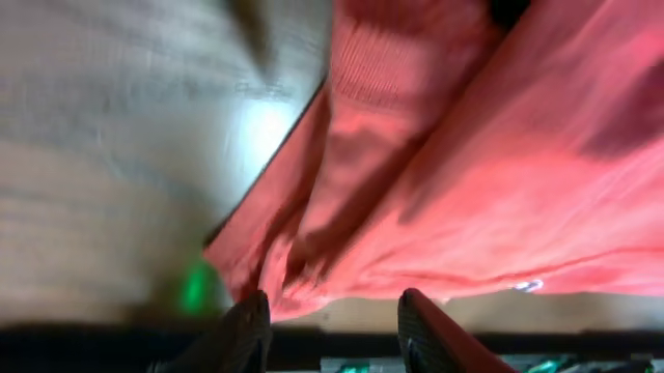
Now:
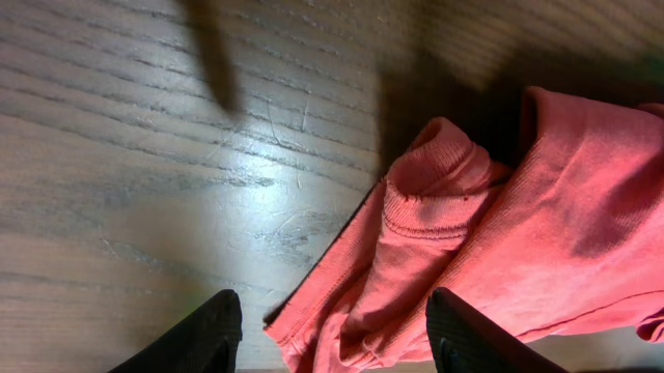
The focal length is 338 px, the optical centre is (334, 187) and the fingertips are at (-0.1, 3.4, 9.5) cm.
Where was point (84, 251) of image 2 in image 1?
[85, 166]
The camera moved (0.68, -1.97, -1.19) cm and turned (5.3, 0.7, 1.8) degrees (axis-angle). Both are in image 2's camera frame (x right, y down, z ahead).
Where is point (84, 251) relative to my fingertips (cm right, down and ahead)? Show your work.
Same point in image 1: (85, 166)
Lens distortion: small
Corrected for the turn = (85, 166) rotated by (-5.3, -0.7, -1.8) degrees = (79, 205)
Disparity in y = 205 − 251 = -46 px
Pixels from centre = 205 − 187 = 18 px
Depth = (focal length × move down − pixels from centre × move ahead) ÷ disparity = (338 × (-1.97) − 18 × (-1.19)) ÷ (-46) = (-665.86 − (-21.42)) ÷ (-46) = -644.44 ÷ (-46) = 14.0 cm
Right of the camera ≈ -10.5 cm
Down from the camera ≈ 2.7 cm
From the fingertips = (right, down, depth) − fingertips = (-10.5, 2.7, 14.0) − (-0.1, 3.4, 9.5) = (-10.4, -0.7, 4.5) cm
If I closed now, would that point be between the fingertips? no
